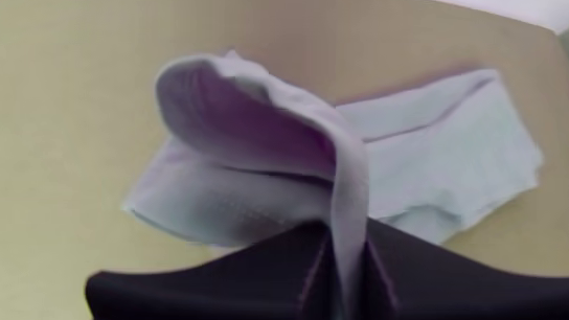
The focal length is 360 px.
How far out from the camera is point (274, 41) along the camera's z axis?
363mm

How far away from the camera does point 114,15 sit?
1.006ft

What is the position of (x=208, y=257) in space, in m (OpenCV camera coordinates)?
(-0.062, 0.078, 0.280)

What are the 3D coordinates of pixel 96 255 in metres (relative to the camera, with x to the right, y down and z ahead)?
(-0.149, 0.076, 0.250)

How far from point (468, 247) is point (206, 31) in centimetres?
37.2

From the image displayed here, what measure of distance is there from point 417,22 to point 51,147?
47.4 cm

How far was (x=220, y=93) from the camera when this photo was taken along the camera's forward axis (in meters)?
0.121

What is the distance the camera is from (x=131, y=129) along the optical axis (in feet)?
0.944

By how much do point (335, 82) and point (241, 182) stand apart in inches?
11.00

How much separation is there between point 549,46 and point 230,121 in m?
0.847

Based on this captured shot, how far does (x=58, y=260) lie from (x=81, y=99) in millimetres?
135

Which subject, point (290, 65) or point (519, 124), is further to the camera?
point (519, 124)

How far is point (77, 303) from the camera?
0.764 ft

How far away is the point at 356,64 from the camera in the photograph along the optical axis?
0.395m

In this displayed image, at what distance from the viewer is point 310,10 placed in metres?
0.394

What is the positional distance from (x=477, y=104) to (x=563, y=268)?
0.319m

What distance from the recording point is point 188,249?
278mm

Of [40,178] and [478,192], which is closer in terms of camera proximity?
[40,178]

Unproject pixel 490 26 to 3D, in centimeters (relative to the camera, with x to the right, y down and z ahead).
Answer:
(36.6, -24.0, 54.5)

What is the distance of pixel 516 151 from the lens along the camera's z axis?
435mm

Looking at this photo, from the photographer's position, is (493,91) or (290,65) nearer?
(290,65)

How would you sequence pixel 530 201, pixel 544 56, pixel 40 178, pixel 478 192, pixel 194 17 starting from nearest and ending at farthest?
pixel 40 178 → pixel 194 17 → pixel 478 192 → pixel 530 201 → pixel 544 56

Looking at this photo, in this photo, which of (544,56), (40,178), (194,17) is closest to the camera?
(40,178)
